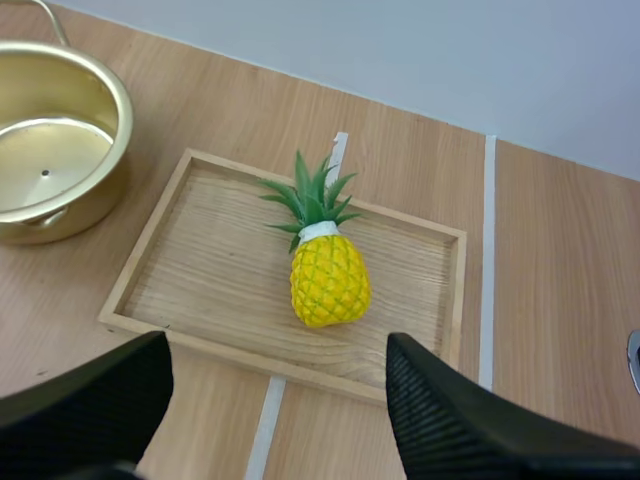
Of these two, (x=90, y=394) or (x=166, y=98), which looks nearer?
(x=90, y=394)

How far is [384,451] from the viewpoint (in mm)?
280

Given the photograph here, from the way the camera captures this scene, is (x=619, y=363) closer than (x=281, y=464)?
No

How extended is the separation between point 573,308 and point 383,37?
30.8 centimetres

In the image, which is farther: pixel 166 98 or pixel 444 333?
pixel 166 98

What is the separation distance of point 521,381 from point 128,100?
38.0 centimetres

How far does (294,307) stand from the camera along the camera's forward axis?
27.6 cm

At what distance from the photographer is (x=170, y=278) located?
300mm

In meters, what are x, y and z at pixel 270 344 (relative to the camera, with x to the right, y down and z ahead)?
(-0.039, 0.076, 0.291)

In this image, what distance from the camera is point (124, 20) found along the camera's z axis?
0.41 m

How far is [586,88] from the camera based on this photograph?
36.0 cm

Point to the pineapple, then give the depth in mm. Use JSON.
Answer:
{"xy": [329, 280], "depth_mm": 261}

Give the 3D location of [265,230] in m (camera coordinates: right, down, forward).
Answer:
(-0.049, -0.011, 0.330)

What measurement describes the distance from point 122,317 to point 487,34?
373mm

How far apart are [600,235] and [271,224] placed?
0.34 meters

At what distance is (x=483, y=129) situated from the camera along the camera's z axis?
0.43 metres

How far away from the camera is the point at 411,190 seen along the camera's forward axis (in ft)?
1.26

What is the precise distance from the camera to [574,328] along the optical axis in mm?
348
